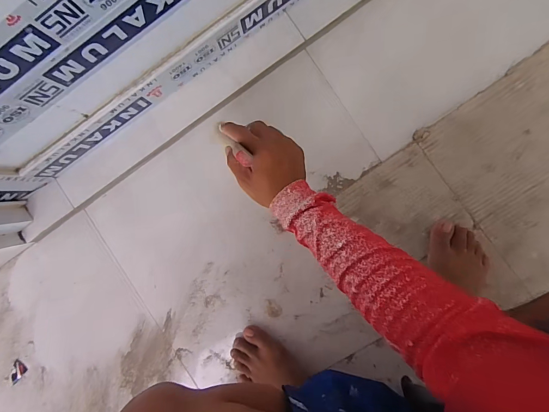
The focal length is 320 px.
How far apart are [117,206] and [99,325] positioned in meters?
0.23

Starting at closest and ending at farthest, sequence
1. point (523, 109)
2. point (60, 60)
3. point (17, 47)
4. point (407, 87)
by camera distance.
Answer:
1. point (17, 47)
2. point (60, 60)
3. point (523, 109)
4. point (407, 87)

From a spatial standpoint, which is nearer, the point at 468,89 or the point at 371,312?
the point at 371,312

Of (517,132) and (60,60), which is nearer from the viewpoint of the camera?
(60,60)

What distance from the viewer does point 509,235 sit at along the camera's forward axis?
0.56 meters

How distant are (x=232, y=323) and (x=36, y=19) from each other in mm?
520

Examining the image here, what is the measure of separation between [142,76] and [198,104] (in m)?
0.12

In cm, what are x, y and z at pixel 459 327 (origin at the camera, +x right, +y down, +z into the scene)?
(15.4, 10.2, 28.8)

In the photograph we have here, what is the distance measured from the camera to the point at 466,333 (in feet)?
0.93

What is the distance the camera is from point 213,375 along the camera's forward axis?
0.59 m

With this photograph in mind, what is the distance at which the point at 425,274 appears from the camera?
33.4cm

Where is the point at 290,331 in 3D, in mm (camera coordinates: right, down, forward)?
(27, 225, 586)

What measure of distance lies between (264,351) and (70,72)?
51.2 centimetres

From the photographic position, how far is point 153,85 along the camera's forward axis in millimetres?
482

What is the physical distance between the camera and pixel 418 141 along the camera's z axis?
56.5cm

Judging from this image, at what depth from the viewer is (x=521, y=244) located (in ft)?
1.85

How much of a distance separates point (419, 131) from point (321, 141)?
16.0cm

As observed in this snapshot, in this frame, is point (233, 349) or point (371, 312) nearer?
point (371, 312)

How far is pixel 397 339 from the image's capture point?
33.5cm

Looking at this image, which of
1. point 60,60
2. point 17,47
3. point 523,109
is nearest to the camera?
point 17,47

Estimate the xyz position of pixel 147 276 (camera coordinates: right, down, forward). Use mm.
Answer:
(-244, 134, 597)

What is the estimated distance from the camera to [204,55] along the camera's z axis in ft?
1.63

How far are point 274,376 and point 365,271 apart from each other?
31.7cm
